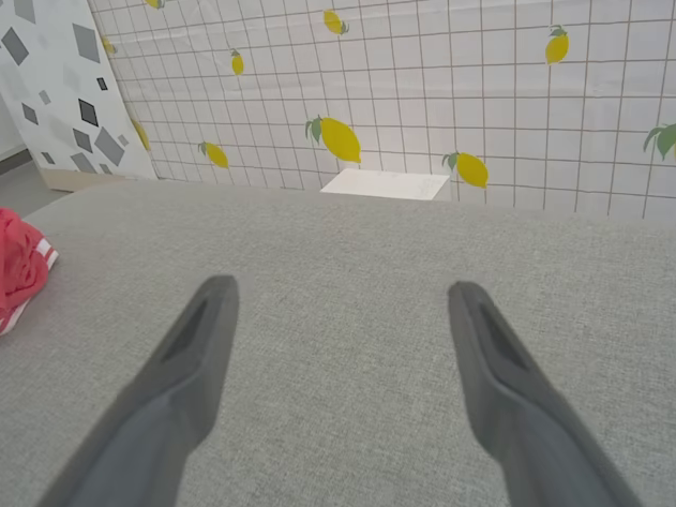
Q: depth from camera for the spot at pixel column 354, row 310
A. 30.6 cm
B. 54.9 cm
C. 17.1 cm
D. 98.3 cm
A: A.
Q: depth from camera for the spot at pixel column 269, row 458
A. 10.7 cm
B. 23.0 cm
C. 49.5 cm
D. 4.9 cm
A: B.
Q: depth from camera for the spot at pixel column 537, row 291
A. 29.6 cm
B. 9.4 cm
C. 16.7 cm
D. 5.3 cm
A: A.
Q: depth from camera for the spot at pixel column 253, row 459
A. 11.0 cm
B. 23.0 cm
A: B.
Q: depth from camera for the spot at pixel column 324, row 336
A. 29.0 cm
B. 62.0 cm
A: A.
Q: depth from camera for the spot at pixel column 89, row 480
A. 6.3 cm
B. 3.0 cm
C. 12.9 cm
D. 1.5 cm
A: A.
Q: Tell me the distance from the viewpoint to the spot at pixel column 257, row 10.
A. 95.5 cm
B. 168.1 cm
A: A.
